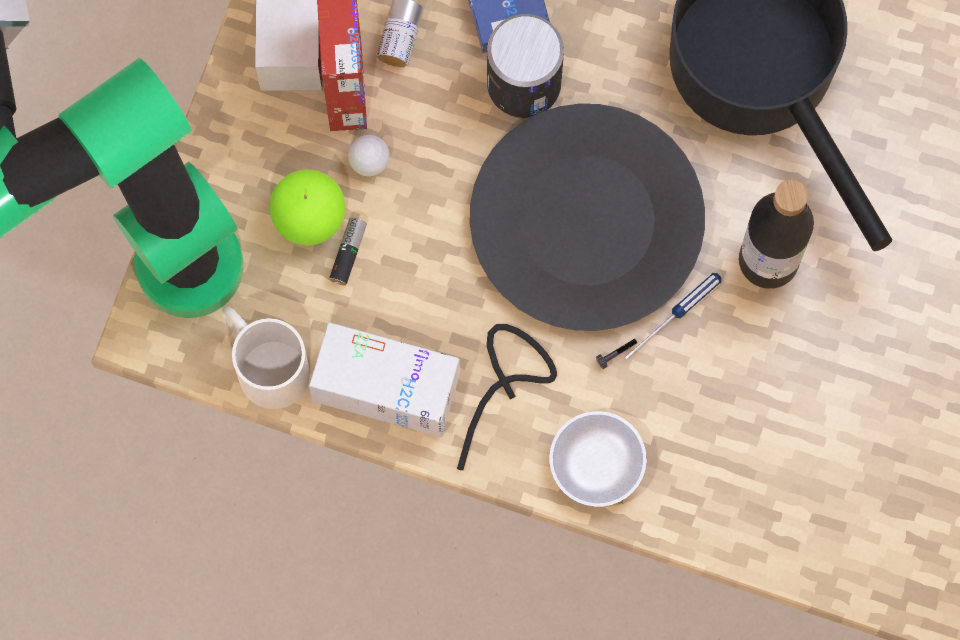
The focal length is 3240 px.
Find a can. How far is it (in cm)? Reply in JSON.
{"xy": [524, 65], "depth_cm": 311.8}
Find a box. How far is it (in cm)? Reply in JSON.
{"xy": [384, 379], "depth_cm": 308.5}
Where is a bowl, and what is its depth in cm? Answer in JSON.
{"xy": [597, 458], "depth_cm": 313.7}
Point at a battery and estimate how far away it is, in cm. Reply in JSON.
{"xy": [348, 251], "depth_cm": 317.0}
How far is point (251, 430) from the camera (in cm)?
396.1
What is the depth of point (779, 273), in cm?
312.3
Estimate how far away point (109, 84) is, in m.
2.813
